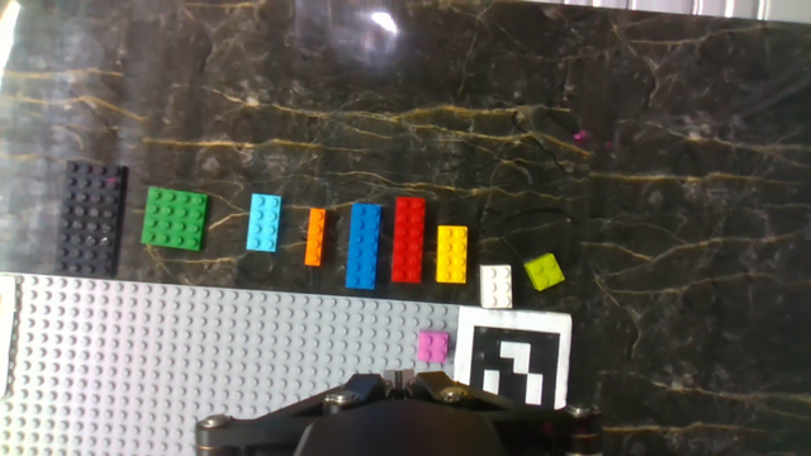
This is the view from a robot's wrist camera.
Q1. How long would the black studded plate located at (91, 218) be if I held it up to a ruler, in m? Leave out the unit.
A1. 0.062

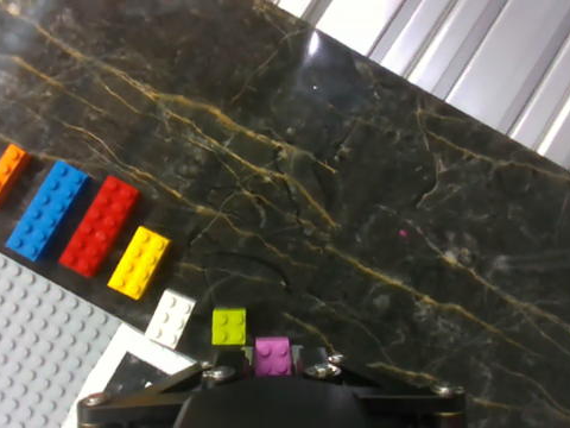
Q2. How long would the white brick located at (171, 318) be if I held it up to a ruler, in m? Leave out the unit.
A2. 0.025

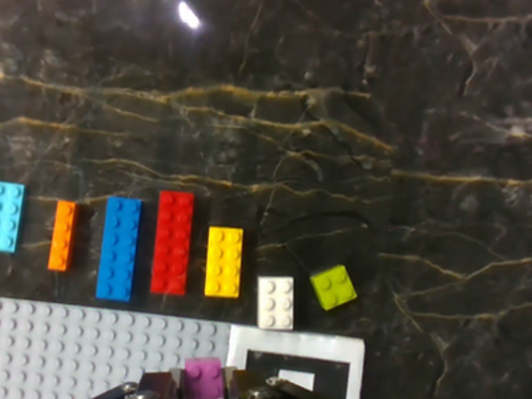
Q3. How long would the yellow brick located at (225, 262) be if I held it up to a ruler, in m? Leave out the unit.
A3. 0.033

